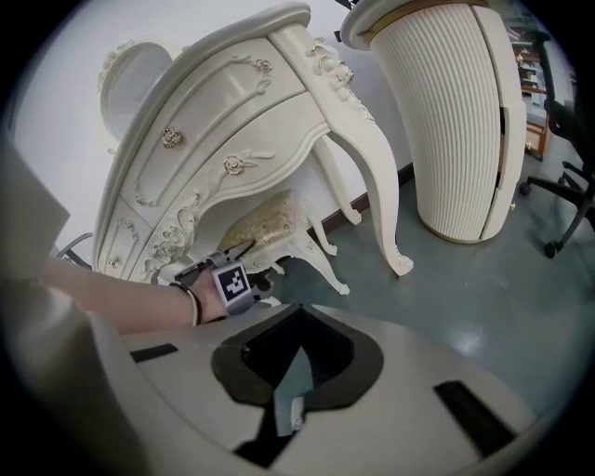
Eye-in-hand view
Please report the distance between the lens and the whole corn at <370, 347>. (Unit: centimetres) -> whole corn not visible
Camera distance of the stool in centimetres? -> ~36.0 cm
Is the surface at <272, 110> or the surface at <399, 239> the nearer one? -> the surface at <272, 110>
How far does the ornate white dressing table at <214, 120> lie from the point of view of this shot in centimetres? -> ~14.5 cm
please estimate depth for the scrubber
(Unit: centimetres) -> no scrubber in this image
